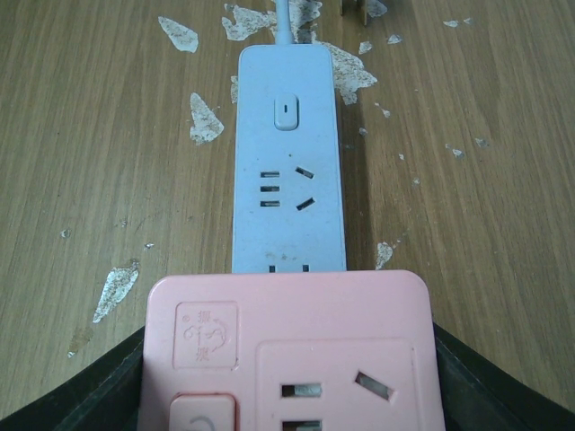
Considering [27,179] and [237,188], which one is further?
[27,179]

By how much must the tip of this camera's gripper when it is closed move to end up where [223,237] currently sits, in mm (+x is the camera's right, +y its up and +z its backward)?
(-32, 23, -73)

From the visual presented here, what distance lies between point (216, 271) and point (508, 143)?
16.5 cm

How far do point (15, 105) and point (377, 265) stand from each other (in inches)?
8.48

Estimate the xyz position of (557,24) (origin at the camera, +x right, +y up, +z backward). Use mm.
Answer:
(164, 118, -213)

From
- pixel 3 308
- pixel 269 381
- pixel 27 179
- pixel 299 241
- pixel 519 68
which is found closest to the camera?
pixel 269 381

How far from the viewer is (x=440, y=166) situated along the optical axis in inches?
7.13

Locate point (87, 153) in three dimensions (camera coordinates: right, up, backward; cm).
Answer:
(-10.7, 3.4, -18.5)

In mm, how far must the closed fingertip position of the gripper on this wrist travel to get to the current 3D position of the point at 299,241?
49

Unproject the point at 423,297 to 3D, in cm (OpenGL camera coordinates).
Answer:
(2.9, -1.7, -7.6)

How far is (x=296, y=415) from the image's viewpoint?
2.70 inches

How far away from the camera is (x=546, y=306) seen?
157 millimetres

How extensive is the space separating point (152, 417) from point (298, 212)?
0.089 metres

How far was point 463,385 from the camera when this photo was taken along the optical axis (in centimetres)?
6.6

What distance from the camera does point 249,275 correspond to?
3.03 inches

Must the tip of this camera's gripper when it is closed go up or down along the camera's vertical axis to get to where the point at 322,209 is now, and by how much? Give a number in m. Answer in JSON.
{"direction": "up", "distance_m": 0.036}

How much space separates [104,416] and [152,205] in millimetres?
125

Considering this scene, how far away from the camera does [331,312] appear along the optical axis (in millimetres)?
74

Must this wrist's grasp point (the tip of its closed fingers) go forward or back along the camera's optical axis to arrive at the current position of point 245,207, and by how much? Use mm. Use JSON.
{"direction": "forward", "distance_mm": 46}

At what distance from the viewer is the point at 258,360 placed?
72mm

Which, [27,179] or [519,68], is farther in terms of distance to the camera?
[519,68]

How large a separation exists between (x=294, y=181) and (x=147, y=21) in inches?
6.16

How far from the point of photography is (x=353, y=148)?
0.607ft

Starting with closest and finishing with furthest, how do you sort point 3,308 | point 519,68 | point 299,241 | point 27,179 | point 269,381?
point 269,381
point 299,241
point 3,308
point 27,179
point 519,68

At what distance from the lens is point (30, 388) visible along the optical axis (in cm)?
14.7

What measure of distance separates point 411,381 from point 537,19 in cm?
24.8

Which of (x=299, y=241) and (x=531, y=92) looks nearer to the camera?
(x=299, y=241)
